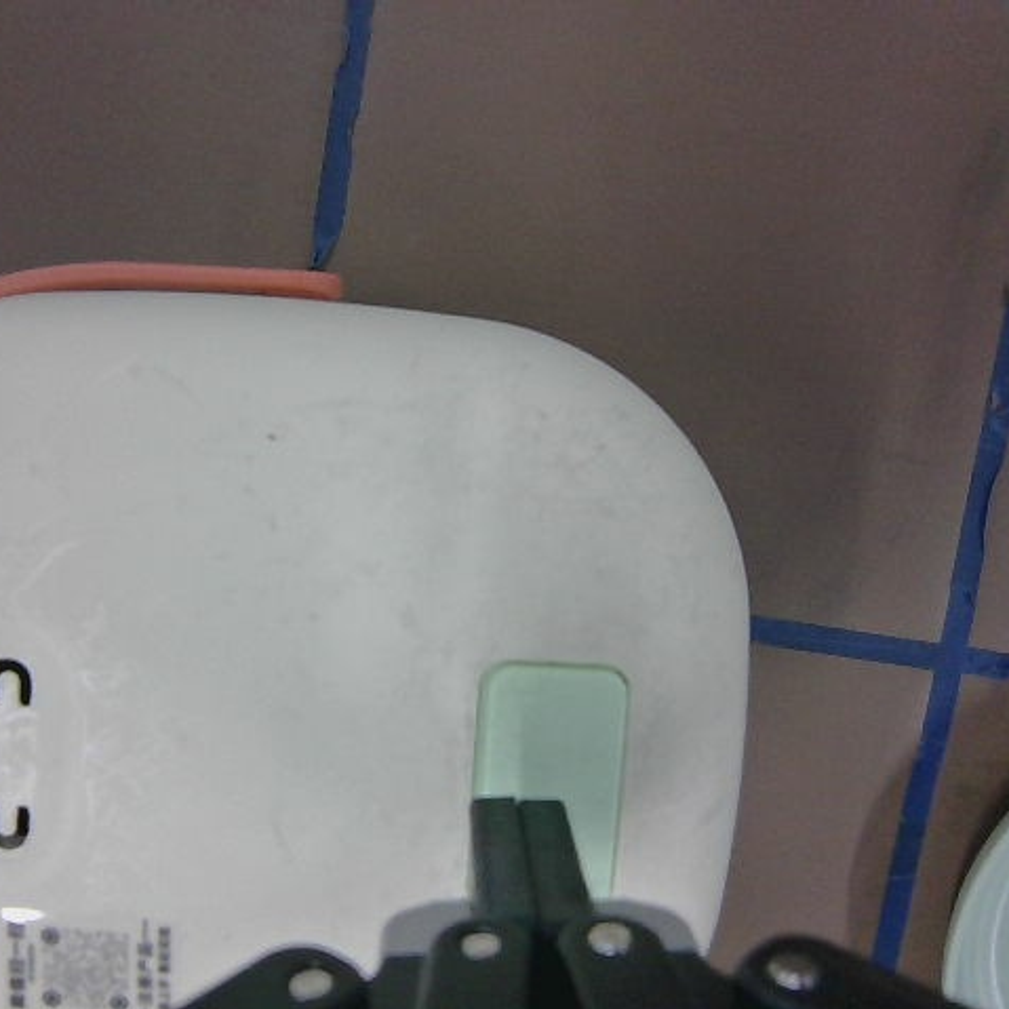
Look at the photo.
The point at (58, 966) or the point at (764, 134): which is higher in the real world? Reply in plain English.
The one that's higher is the point at (58, 966).
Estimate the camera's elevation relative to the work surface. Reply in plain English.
The lens's height over the work surface is 0.347 meters.
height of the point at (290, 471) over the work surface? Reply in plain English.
The point at (290, 471) is 0.185 meters above the work surface.
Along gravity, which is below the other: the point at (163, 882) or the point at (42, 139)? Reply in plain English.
Of the point at (163, 882) and the point at (42, 139), the point at (42, 139) is lower.
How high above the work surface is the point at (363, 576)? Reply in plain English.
Measured up from the work surface, the point at (363, 576) is at 0.185 meters.
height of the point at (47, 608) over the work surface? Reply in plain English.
Relative to the work surface, the height of the point at (47, 608) is 0.187 meters.
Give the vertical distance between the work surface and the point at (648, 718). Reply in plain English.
The point at (648, 718) is 0.183 meters above the work surface.
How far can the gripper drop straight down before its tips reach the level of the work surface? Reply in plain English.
To bring its tips level with the work surface, the hand must descend 0.194 meters.
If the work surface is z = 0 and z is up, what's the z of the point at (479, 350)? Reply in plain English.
Relative to the work surface, the height of the point at (479, 350) is 0.176 meters.
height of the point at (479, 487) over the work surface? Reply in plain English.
Relative to the work surface, the height of the point at (479, 487) is 0.184 meters.
